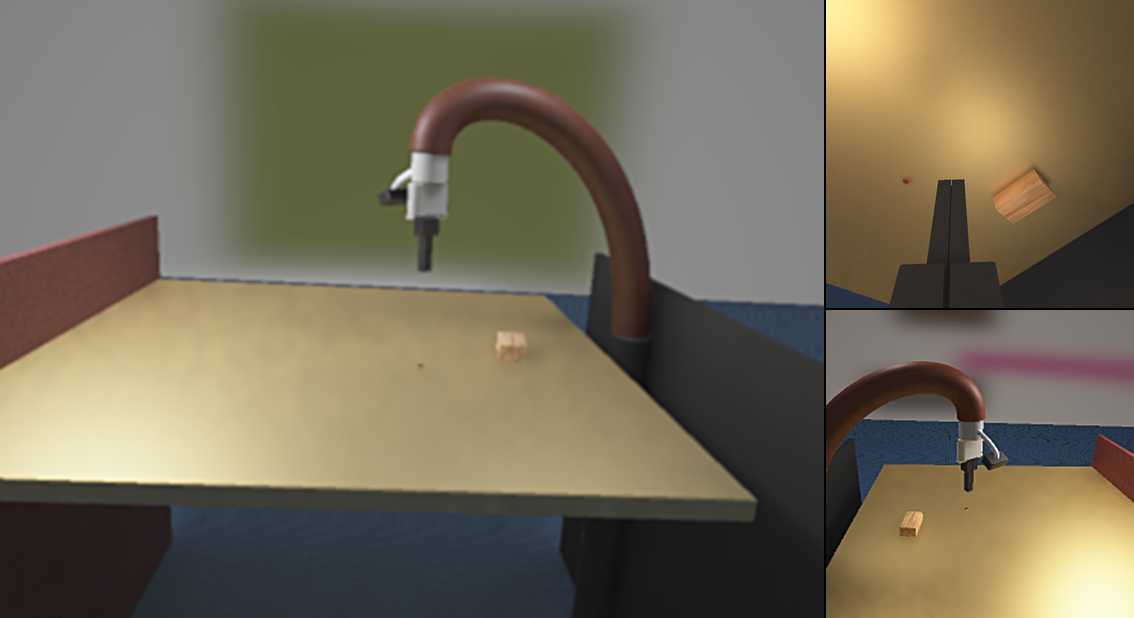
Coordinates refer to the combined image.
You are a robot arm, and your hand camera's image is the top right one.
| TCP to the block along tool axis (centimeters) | 12.0 |
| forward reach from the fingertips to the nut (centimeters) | 15.1 |
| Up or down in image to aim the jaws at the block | down |
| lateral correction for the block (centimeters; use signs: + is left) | -11.6 |
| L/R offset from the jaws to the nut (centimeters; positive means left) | 8.6 |
